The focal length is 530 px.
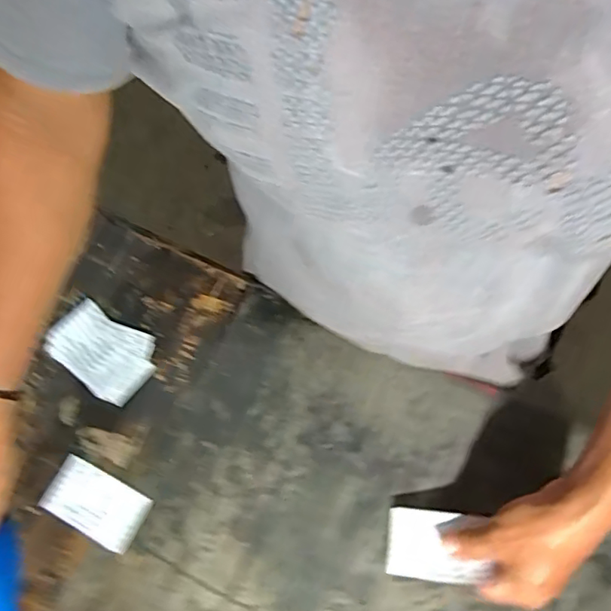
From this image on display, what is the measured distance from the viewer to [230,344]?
53.8cm

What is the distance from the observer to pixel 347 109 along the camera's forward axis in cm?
21.1

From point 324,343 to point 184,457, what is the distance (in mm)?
175

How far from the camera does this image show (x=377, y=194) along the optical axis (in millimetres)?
257

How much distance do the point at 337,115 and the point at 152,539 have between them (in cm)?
43.1

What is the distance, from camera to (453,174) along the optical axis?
237 mm

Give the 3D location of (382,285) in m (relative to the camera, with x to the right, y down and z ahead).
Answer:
(0.046, -0.012, 0.322)

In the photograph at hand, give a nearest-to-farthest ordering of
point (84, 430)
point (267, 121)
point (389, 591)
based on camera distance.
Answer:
point (267, 121)
point (389, 591)
point (84, 430)

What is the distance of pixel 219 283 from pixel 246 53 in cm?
37.9

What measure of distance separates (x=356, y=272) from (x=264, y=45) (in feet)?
0.502

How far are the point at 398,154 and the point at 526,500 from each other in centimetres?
30.9

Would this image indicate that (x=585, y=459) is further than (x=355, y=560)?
No

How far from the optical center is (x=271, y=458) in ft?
1.682

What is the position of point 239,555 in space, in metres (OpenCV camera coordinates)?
(-0.060, 0.227, 0.483)

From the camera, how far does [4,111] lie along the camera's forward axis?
0.327m

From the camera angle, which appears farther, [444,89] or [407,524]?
[407,524]

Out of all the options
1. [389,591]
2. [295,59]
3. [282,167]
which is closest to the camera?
[295,59]

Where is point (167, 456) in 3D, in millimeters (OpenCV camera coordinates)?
(-133, 146, 512)

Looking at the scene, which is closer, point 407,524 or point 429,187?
point 429,187

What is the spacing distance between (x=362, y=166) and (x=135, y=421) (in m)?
0.388

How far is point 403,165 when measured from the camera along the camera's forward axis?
0.238 meters

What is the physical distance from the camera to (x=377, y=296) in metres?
0.331

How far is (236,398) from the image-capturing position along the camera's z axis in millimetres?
526
